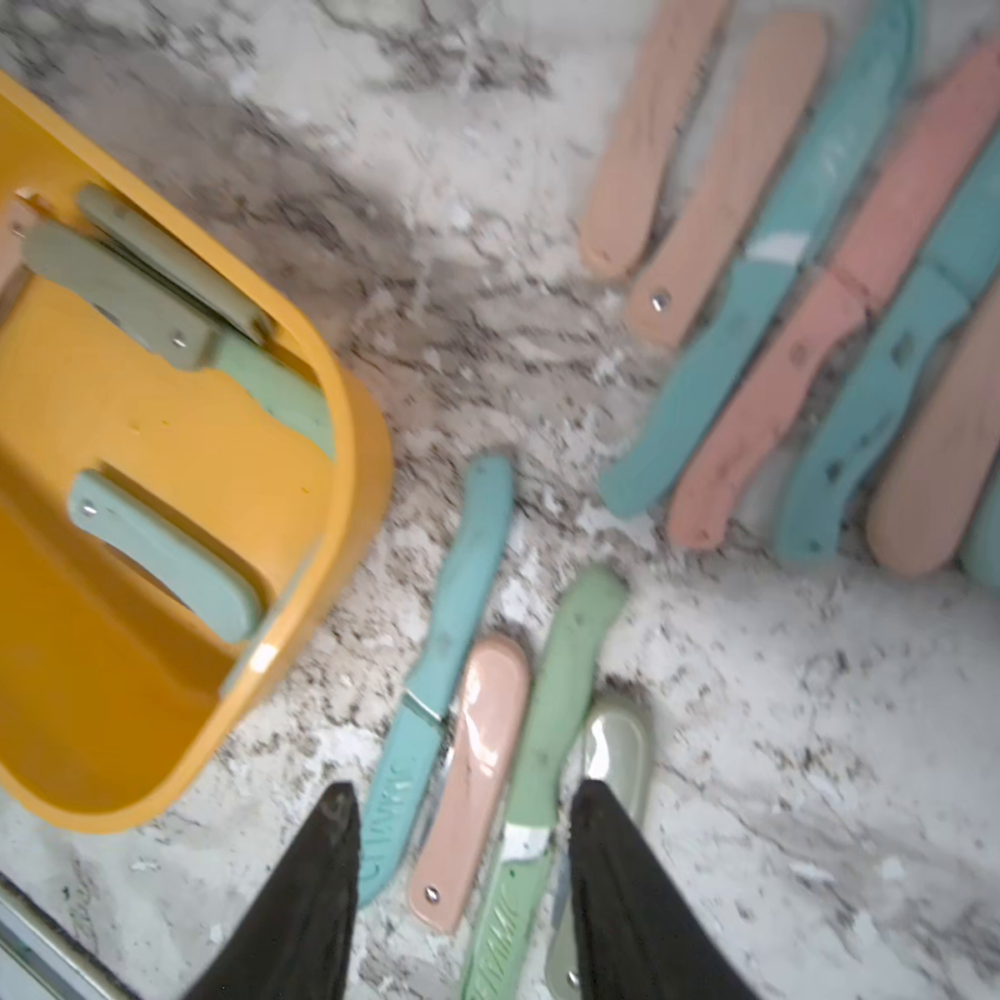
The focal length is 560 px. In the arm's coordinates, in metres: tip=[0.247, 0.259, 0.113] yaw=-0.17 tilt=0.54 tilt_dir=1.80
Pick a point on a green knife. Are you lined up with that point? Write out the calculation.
Green knife: at (592, 602)
Spot straight below the gripper: (516, 670)
Offset right in the picture ≈ 0.025 m
Offset up in the picture ≈ 0.022 m
Picture right, in the arm's axes = (cos(yaw), sin(yaw)) = (cos(-0.17), sin(-0.17)) = (0.986, -0.169)
Picture up, in the arm's axes = (-sin(yaw), cos(yaw)) = (0.169, 0.986)
Move = offset right × picture right + offset up × picture up = 0.025 × (0.986, -0.169) + 0.022 × (0.169, 0.986) = (0.028, 0.017) m
Goal = tip + move = (0.247, 0.259) + (0.028, 0.017) = (0.275, 0.276) m
Distance to move = √(0.028² + 0.017²) = 0.033 m
Lined up (within 0.02 m)? 0.033 ≥ 0.02, so no
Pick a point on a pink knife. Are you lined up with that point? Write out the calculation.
Pink knife: at (959, 116)
Spot straight below the gripper: (516, 670)
Offset right in the picture ≈ 0.126 m
Offset up in the picture ≈ 0.155 m
Picture right, in the arm's axes = (cos(yaw), sin(yaw)) = (cos(-0.17), sin(-0.17)) = (0.986, -0.169)
Picture up, in the arm's axes = (-sin(yaw), cos(yaw)) = (0.169, 0.986)
Move = offset right × picture right + offset up × picture up = 0.126 × (0.986, -0.169) + 0.155 × (0.169, 0.986) = (0.150, 0.132) m
Goal = tip + move = (0.247, 0.259) + (0.150, 0.132) = (0.397, 0.391) m
Distance to move = √(0.150² + 0.132²) = 0.200 m
Lined up (within 0.02 m)? 0.200 ≥ 0.02, so no
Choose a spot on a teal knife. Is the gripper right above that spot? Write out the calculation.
Teal knife: at (854, 116)
Spot straight below the gripper: (516, 670)
Offset right in the picture ≈ 0.099 m
Offset up in the picture ≈ 0.158 m
Picture right, in the arm's axes = (cos(yaw), sin(yaw)) = (cos(-0.17), sin(-0.17)) = (0.986, -0.169)
Picture up, in the arm's axes = (-sin(yaw), cos(yaw)) = (0.169, 0.986)
Move = offset right × picture right + offset up × picture up = 0.099 × (0.986, -0.169) + 0.158 × (0.169, 0.986) = (0.124, 0.139) m
Goal = tip + move = (0.247, 0.259) + (0.124, 0.139) = (0.371, 0.398) m
Distance to move = √(0.124² + 0.139²) = 0.186 m
Lined up (within 0.02 m)? 0.186 ≥ 0.02, so no
